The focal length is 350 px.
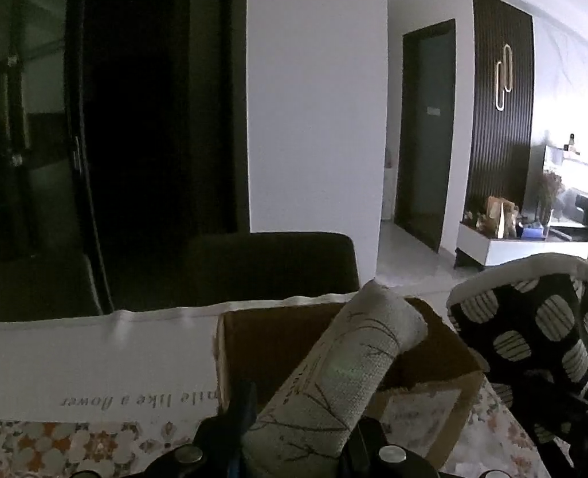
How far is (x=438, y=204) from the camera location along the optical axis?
119.60 inches

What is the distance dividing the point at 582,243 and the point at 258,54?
9.850ft

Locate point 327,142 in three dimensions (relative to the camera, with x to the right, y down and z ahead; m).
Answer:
(0.139, -0.406, 1.444)

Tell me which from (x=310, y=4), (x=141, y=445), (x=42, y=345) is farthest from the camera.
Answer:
(x=310, y=4)

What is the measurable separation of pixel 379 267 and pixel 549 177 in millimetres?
1660

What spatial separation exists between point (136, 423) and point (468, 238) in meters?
2.611

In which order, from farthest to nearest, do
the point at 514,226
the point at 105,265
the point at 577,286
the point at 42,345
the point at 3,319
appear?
the point at 514,226 → the point at 105,265 → the point at 3,319 → the point at 42,345 → the point at 577,286

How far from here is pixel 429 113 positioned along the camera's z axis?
10.166ft

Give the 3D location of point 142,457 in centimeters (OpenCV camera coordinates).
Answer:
(-18.1, 24.9, 32.7)

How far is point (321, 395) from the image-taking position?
0.283ft

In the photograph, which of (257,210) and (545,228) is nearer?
(257,210)

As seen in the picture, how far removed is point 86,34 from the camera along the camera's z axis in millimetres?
1183

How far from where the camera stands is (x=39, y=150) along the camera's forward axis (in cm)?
129.2

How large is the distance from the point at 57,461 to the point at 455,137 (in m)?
3.034

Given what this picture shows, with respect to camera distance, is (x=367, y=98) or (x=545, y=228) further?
(x=545, y=228)

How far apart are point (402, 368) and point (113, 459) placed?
1.249 ft

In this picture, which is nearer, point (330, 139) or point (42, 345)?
point (42, 345)

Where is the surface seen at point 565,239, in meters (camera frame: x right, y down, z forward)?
(2.353, -0.114, 2.406)

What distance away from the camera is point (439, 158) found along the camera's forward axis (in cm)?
297.3

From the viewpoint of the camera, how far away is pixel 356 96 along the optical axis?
1.402 m

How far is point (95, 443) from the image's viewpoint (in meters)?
0.336

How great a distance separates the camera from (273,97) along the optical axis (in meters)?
1.337

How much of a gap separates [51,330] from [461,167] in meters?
2.808
